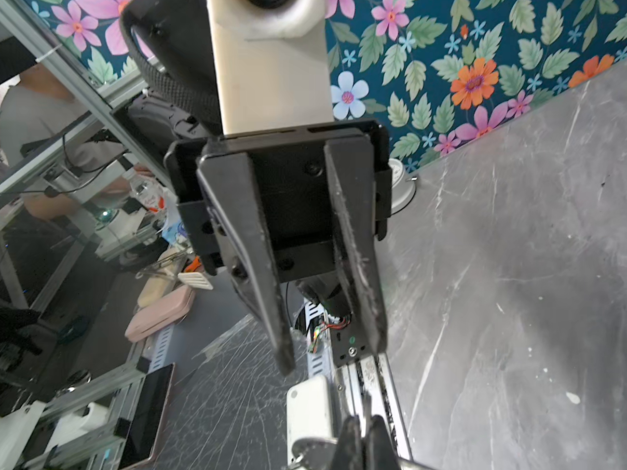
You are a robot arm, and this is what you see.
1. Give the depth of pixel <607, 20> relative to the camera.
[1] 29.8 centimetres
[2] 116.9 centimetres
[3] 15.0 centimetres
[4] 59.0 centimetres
[4]
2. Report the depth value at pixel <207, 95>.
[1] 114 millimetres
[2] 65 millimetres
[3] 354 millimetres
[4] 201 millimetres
[4]
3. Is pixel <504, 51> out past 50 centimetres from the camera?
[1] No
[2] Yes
[2]
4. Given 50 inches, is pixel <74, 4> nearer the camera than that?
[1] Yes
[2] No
[1]
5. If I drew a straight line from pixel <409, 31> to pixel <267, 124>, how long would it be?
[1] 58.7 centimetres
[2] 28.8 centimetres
[1]
